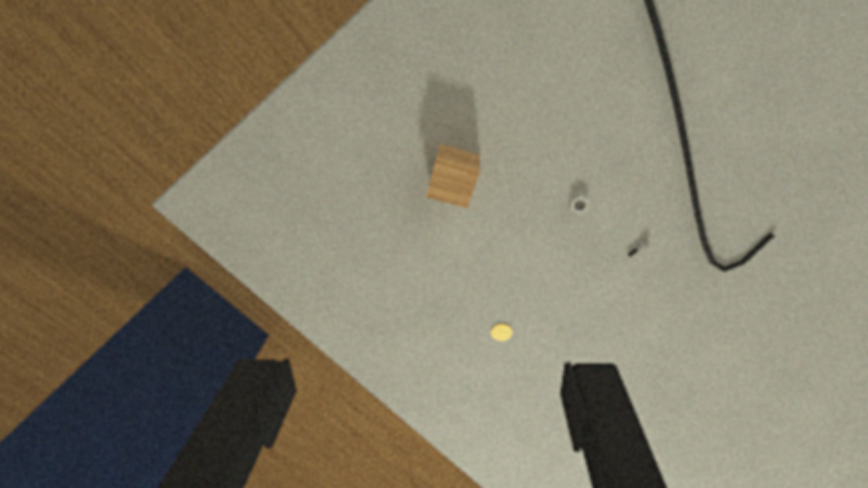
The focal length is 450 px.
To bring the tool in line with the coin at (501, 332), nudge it right.
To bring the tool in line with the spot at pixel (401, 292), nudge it left.
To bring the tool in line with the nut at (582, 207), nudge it right.
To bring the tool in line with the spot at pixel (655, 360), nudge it right.
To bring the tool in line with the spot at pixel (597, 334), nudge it right.
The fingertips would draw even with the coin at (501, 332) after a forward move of 29 centimetres.
